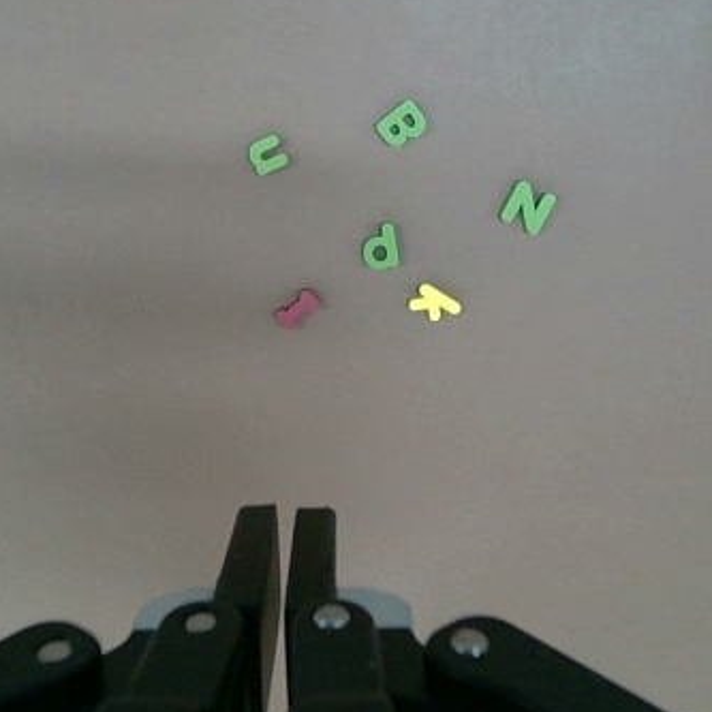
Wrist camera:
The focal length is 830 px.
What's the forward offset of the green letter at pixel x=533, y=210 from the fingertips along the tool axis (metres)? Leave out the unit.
0.404

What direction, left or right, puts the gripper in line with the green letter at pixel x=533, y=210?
right

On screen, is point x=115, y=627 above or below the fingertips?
below

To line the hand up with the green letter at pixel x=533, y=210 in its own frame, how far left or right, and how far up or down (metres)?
0.145 to the right / 0.038 up

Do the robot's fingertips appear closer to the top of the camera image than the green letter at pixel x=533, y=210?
no

